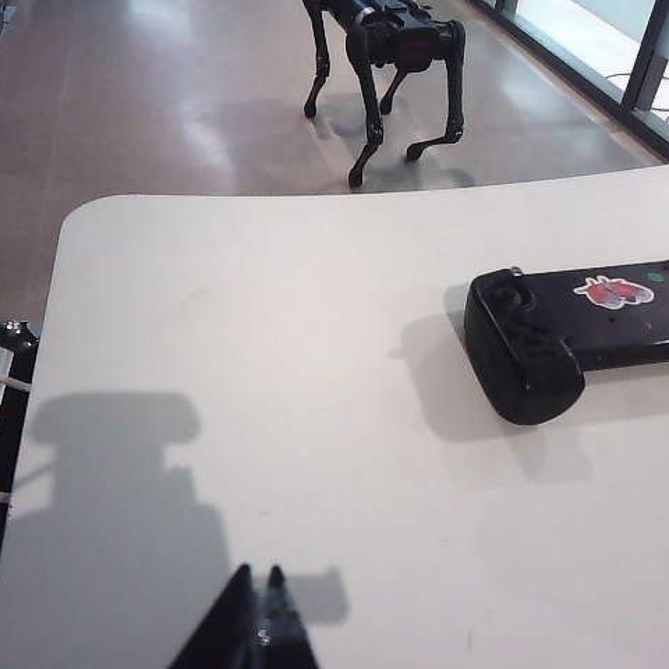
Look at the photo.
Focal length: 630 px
What's the approach-axis offset to the remote control @ x=586, y=328 from the fingertips, in metres? A rough figure will do.
Answer: 0.28 metres
How far across, left or right, is the remote control @ x=586, y=328 from the jaws, in metres? A rough figure will do.
Answer: right: 0.17 metres
